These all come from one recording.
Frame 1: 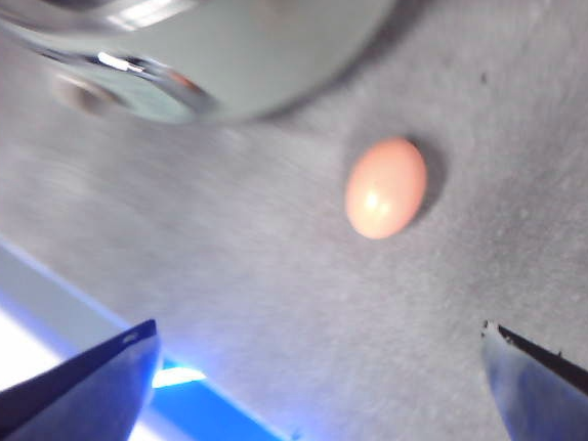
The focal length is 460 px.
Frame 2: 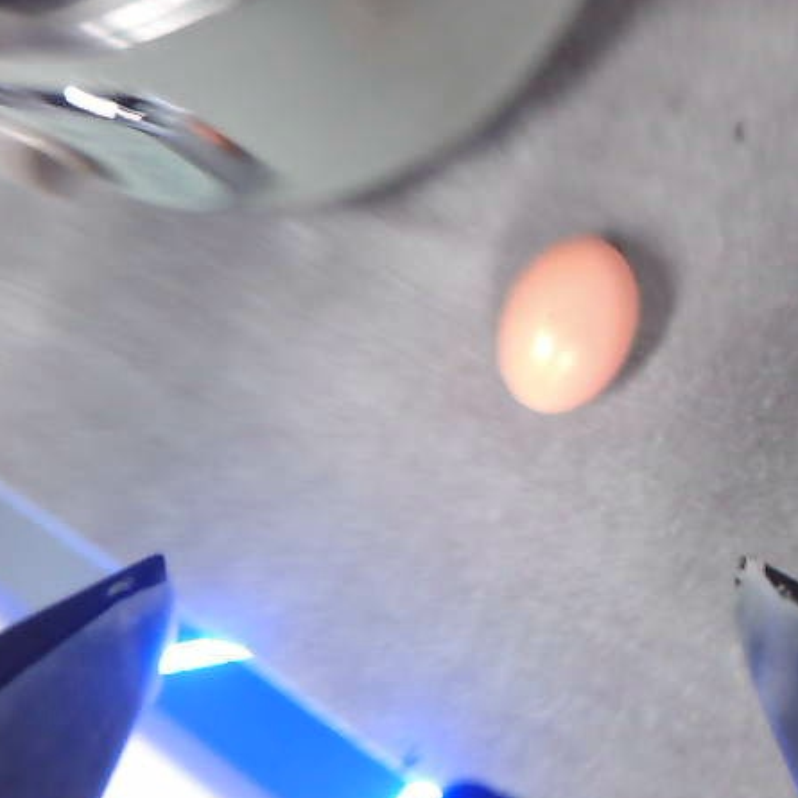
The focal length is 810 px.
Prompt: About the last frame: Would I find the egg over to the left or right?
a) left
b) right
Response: b

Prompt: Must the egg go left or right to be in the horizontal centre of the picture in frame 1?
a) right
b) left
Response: b

